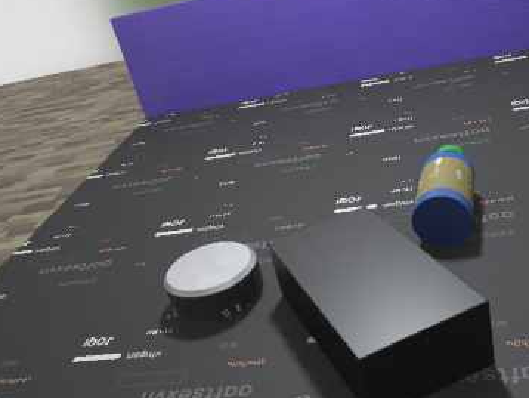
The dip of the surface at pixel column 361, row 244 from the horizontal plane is 0 degrees.
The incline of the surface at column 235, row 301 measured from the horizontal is 89 degrees.
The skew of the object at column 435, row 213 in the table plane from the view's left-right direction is 72 degrees.
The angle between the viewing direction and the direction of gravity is 65 degrees.
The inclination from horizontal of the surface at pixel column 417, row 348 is 90 degrees.
